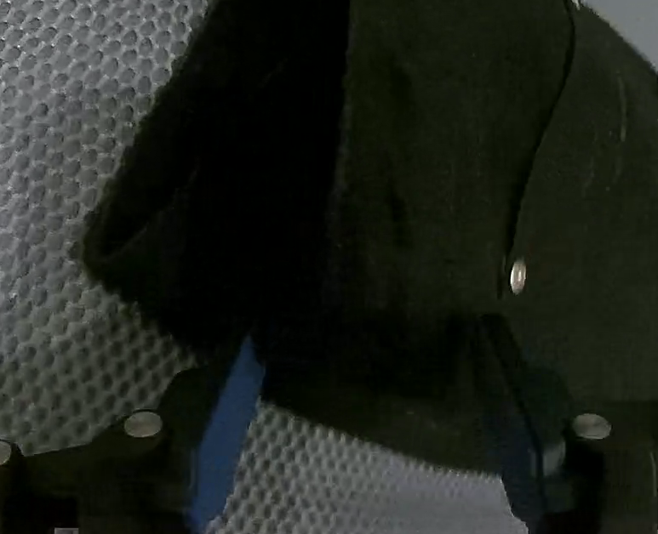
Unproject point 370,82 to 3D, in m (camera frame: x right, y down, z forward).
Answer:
(0.011, -0.051, 0.140)

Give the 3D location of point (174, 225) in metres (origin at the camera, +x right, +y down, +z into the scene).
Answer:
(-0.044, -0.011, 0.148)

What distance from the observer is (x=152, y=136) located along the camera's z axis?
0.476ft

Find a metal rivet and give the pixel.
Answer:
(518, 272)

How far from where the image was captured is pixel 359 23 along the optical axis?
0.135 m

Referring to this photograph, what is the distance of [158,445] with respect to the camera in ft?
0.256

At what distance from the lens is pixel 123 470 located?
0.241 feet

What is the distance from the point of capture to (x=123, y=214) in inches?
5.64

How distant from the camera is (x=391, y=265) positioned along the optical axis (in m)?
0.145

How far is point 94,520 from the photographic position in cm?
6.3

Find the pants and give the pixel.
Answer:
[450, 123]

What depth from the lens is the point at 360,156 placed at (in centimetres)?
13.9
